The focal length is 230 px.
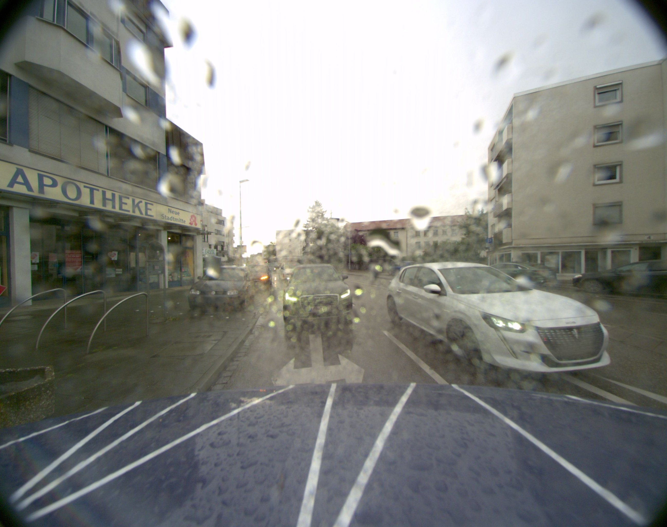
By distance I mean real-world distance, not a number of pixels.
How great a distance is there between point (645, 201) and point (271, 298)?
24.8m

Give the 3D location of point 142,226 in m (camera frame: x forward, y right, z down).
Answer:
(10.78, -8.84, -1.82)

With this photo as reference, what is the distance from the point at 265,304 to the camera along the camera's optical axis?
9535mm

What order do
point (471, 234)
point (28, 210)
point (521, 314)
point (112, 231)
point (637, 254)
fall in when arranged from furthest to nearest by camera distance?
point (471, 234), point (637, 254), point (112, 231), point (28, 210), point (521, 314)

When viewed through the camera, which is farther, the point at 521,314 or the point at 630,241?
the point at 630,241

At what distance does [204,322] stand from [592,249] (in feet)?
82.2

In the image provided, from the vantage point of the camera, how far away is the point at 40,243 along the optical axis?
8.62m

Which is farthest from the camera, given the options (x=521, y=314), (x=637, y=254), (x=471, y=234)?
(x=471, y=234)

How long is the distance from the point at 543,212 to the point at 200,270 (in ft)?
81.1

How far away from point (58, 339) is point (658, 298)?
770 inches

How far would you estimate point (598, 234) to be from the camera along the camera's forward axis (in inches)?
650

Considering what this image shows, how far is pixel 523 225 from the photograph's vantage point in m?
18.2

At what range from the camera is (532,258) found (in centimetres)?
2530

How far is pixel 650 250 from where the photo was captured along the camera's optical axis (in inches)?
696

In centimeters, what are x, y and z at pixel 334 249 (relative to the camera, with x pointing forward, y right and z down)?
(4683, 4, -337)

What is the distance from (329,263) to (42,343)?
44.8 m

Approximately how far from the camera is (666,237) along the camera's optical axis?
15202 mm

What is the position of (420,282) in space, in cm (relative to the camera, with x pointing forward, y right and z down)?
(469, 171, 33)

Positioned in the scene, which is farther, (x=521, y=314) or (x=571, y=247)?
(x=571, y=247)

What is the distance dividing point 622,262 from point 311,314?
24.1 m

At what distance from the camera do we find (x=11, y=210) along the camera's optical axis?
6.99 m

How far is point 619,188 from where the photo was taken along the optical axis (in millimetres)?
16053

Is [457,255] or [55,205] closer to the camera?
[55,205]
